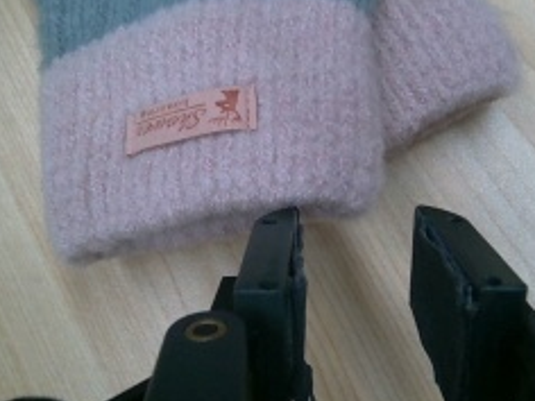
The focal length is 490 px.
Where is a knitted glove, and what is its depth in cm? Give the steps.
Location: (214, 105)
Edges: (41, 102), (379, 97)
Apparent size = √((379 - 41)² + (102 - 97)²) = 338 px
Real size ≈ 8.2 cm
Depth = focal length × real size / apparent size = 490 × 8.2 / 338 = 11.9 cm
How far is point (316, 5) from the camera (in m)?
0.119
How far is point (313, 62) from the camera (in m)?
0.113
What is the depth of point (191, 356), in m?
0.062
